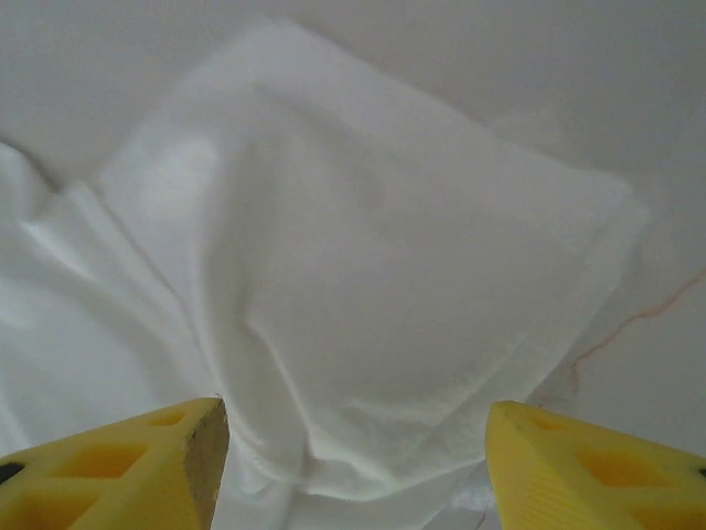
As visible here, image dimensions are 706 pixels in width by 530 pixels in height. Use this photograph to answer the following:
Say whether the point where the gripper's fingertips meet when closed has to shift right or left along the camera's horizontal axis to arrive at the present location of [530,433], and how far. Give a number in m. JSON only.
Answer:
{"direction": "right", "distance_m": 0.030}

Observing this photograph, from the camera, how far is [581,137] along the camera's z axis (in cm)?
12.3

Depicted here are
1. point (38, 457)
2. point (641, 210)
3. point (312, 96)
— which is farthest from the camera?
point (312, 96)

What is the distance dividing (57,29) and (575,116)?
196mm

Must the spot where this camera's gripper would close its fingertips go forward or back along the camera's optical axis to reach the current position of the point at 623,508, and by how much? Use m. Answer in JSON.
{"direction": "back", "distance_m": 0.037}

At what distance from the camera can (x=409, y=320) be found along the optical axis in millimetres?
143

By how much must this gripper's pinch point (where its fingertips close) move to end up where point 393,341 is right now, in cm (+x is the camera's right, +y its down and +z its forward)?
(1.3, -0.8, 5.1)

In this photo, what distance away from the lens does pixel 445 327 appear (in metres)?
0.14

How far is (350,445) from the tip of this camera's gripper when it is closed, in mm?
66

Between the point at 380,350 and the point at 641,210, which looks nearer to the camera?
the point at 641,210

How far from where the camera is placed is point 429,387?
143 millimetres

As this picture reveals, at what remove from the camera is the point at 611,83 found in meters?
0.12

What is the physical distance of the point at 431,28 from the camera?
0.432ft

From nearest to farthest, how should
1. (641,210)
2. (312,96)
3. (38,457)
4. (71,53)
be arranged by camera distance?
1. (38,457)
2. (641,210)
3. (312,96)
4. (71,53)

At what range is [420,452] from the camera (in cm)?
14.6

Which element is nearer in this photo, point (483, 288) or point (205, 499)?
point (205, 499)

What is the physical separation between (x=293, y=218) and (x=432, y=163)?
0.165ft

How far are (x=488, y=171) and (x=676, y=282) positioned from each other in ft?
0.20

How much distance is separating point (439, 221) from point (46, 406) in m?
0.19

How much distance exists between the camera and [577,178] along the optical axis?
124mm

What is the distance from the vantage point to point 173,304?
16.9 centimetres

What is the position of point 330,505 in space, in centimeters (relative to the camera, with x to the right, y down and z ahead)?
(-0.7, 8.8, 15.8)

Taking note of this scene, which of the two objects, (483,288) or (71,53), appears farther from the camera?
(71,53)

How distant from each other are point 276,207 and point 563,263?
3.72 inches

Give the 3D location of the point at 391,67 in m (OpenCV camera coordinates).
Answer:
(0.013, -0.062, 0.136)

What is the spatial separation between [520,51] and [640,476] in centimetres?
11.2

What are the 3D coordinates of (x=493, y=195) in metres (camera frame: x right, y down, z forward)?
(0.043, -0.021, 0.131)
